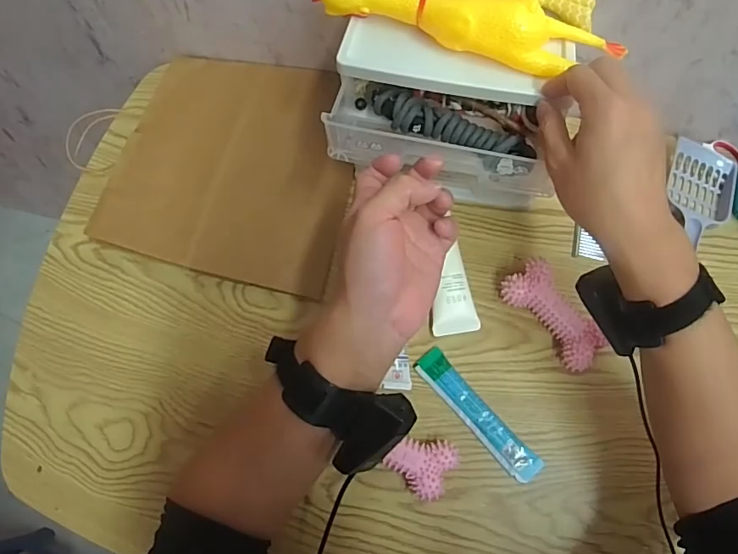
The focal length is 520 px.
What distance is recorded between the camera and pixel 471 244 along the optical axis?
0.520 meters

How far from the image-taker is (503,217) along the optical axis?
1.753 ft

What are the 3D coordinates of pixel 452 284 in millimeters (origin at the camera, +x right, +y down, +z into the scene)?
(79, 7, 494)

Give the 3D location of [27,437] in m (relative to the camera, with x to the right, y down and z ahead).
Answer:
(-0.389, 0.198, 0.484)

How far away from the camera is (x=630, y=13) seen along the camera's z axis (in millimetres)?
411

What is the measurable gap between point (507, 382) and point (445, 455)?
94 mm

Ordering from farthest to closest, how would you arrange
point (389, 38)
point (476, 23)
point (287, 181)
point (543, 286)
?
1. point (287, 181)
2. point (543, 286)
3. point (389, 38)
4. point (476, 23)

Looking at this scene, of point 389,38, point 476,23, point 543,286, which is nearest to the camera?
point 476,23

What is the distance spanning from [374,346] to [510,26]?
9.90 inches

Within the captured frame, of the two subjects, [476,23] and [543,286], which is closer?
[476,23]

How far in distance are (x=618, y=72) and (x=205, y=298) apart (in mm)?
437

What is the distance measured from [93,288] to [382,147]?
375mm

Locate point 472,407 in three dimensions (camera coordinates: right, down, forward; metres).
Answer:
(0.092, 0.122, 0.468)

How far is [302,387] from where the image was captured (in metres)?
0.357

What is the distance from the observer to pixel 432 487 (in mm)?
427

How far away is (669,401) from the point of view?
1.015 ft

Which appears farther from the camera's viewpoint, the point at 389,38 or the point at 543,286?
the point at 543,286

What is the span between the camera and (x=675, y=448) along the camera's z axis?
0.312 meters

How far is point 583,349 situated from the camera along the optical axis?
451 mm

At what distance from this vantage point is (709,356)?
0.292 meters

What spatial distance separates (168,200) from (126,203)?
5.1cm

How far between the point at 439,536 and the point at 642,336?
0.260m
